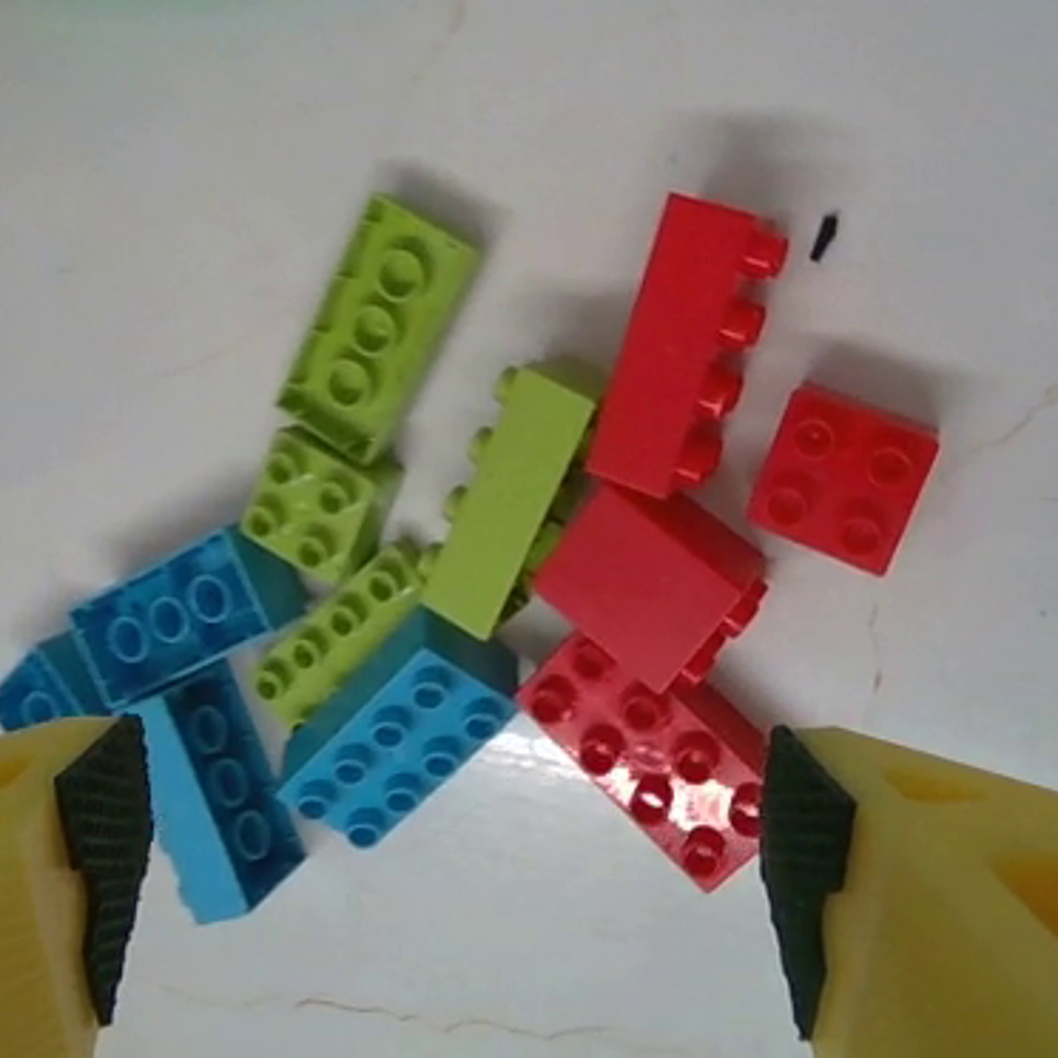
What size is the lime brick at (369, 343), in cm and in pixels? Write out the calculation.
True size ≈ 6.3 cm
Edge pixels: (323, 439), (428, 222)
Size in pixels = √((428 - 323)² + (439 - 222)²) = 241 px
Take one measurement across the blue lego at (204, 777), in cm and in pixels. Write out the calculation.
True size ≈ 6.2 cm
Edge pixels: (170, 690), (255, 905)
Size in pixels = √((255 - 170)² + (905 - 690)²) = 231 px
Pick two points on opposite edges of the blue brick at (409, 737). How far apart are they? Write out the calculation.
True size ≈ 3.4 cm
Edge pixels: (351, 679), (447, 776)
Size in pixels = √((447 - 351)² + (776 - 679)²) = 136 px
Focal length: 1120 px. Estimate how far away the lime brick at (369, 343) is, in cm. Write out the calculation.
Depth = focal length × true size / size in pixels = 1120 × 6.3 / 241 = 29.3 cm
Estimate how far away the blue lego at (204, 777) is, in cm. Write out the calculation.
Depth = focal length × true size / size in pixels = 1120 × 6.2 / 231 = 30.1 cm
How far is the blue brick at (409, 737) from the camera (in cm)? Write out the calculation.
Depth = focal length × true size / size in pixels = 1120 × 3.4 / 136 = 28.0 cm
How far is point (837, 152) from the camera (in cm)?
24.9
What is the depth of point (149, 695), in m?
0.309
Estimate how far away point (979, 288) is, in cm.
24.0
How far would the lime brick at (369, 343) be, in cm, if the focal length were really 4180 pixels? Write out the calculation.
Depth = focal length × true size / size in pixels = 4180 × 6.3 / 241 = 109.3 cm
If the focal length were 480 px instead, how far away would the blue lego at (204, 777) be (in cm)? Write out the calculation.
Depth = focal length × true size / size in pixels = 480 × 6.2 / 231 = 12.9 cm
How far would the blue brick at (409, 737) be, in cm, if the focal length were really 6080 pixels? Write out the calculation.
Depth = focal length × true size / size in pixels = 6080 × 3.4 / 136 = 152.0 cm
